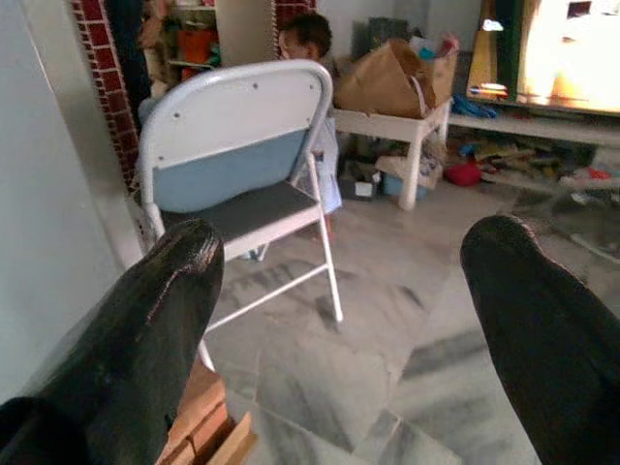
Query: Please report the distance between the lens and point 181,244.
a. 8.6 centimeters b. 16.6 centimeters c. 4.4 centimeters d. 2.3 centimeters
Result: a.
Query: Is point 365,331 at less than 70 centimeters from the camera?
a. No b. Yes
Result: a.
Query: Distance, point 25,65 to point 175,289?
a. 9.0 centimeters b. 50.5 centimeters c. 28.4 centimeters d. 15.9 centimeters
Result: b.
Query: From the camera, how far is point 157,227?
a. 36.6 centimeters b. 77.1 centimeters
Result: b.
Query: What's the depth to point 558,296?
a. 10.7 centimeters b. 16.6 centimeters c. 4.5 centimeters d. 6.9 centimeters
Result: d.
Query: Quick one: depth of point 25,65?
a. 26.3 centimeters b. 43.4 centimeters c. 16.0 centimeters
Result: b.
